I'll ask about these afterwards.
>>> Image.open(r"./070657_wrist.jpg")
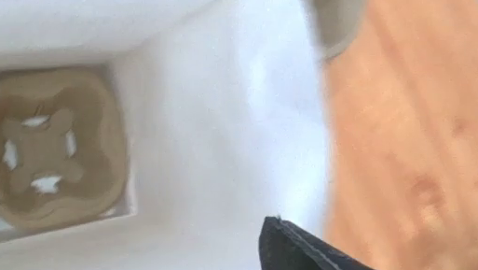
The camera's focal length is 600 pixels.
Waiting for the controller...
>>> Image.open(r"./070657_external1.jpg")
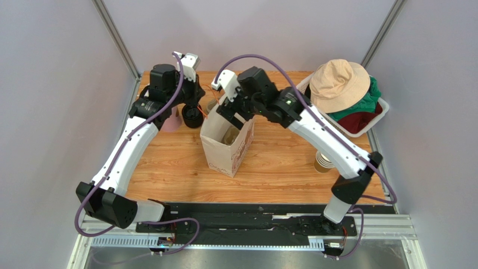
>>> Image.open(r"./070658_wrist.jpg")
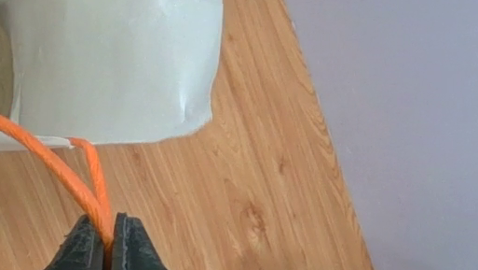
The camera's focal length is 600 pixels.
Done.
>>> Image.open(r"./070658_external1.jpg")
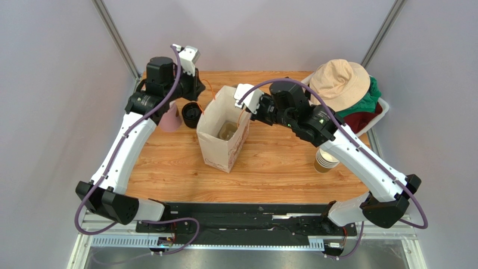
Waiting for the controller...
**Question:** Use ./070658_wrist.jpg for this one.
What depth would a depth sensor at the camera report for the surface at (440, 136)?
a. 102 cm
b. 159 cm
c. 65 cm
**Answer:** c

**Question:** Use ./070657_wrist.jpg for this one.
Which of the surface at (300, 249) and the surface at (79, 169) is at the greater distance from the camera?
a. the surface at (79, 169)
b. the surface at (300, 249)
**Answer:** a

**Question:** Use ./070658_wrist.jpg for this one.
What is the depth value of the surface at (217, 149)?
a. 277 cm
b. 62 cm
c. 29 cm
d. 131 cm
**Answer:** b

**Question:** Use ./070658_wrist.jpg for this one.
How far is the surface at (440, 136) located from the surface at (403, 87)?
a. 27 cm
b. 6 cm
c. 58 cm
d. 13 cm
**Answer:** b

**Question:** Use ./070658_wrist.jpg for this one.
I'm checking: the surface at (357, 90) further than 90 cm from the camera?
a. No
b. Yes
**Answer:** a

